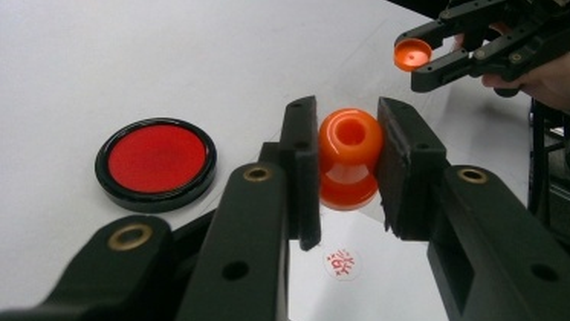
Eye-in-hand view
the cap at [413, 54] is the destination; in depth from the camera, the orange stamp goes farther
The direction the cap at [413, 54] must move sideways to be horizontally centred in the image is left.
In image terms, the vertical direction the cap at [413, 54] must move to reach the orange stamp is down.
